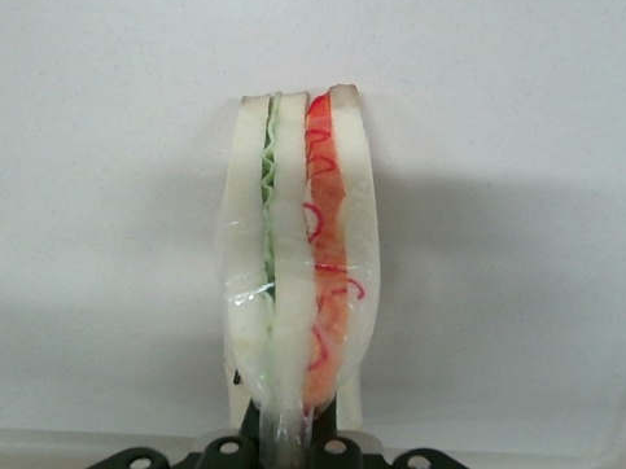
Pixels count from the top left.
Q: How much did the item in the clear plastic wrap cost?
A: I can't tell its price from this photo.
Q: What's the distance from my viewpoint to the spot at (539, 86)?
A: 20.2 cm
Q: From the camera, how far is the sandwich at (296, 254)?
A: 16.0 cm
Q: Give me the range from the camera to the point at (382, 312).
A: 23.1 cm
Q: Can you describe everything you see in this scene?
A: I see a sandwich in clear plastic wrap, with white bread and layers of green and reddish-orange filling. Black gripper parts are at the bottom of the view, right by the sandwich's lower end. Behind it is a plain, pale surface with soft shadows on both sides.
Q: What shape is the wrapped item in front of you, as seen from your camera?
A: It looks like a tall, narrow shape with gently bulging sides that tapers toward the bottom.
